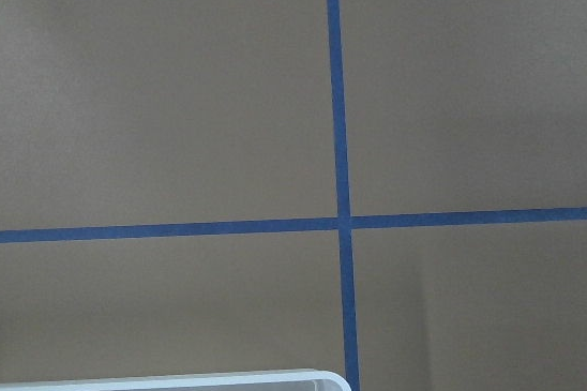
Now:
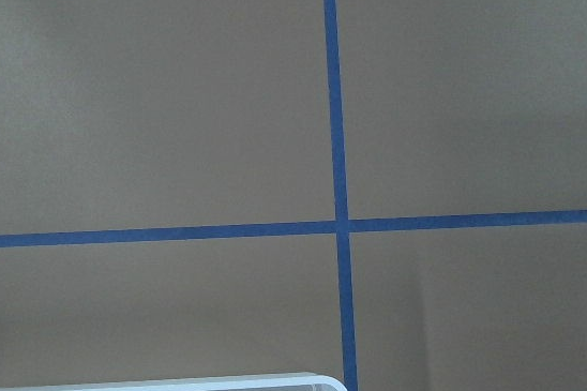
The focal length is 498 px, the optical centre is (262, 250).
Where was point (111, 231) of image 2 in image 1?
[114, 227]
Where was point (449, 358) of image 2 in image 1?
[450, 355]
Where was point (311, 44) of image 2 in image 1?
[313, 41]
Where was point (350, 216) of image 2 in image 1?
[353, 213]
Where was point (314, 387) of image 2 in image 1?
[315, 382]
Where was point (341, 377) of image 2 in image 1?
[342, 373]
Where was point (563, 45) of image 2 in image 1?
[566, 43]
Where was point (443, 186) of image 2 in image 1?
[446, 184]
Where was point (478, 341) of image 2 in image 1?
[479, 338]
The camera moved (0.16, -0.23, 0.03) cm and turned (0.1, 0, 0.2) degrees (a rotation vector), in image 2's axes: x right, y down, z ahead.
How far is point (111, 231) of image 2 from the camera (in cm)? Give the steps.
In image 1: (114, 227)
Lens distortion: small
With the camera's turn undone = (114, 227) rotated by (-0.1, 0, -0.2) degrees = (114, 228)
Parallax in x = 114 - 111 = 3 px, too small to triangulate
Depth: about 39.6 cm
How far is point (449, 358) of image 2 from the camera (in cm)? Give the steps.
In image 1: (450, 355)
Lens distortion: small
With the camera's turn undone = (450, 355) rotated by (-0.1, 0, -0.2) degrees = (450, 355)
Parallax in y = 355 - 358 = -3 px, too small to triangulate
Depth: about 36.8 cm
